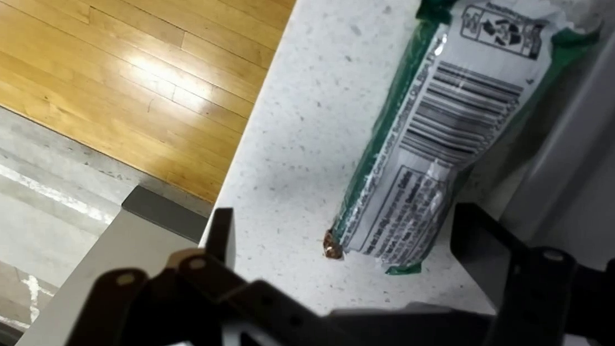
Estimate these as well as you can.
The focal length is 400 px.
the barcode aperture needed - 2.6 cm
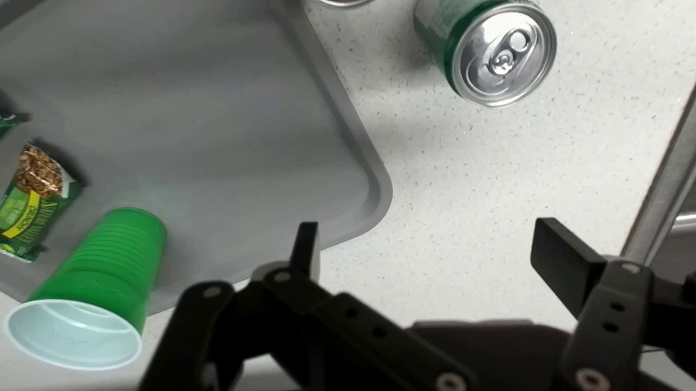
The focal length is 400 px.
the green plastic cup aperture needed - 8.3 cm
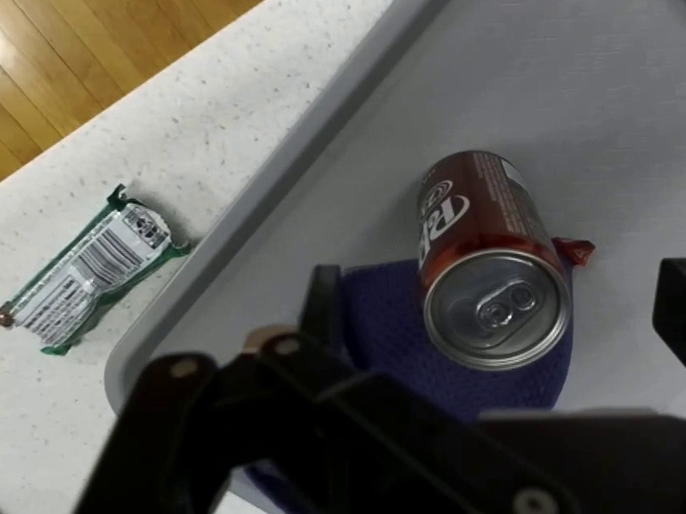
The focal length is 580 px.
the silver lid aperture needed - 5.3 cm
